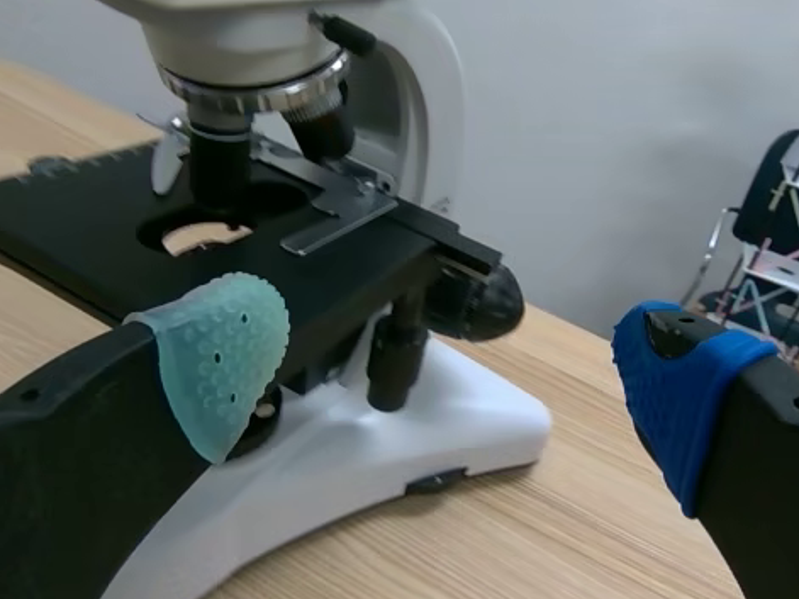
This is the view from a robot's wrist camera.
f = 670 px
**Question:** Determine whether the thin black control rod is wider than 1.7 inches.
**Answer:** No.

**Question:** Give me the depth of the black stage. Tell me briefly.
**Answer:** Looks like 9.6 inches.

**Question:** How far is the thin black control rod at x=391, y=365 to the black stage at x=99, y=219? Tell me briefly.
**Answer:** Around 5.7 inches.

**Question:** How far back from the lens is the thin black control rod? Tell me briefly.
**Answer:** Close to 13.2 inches.

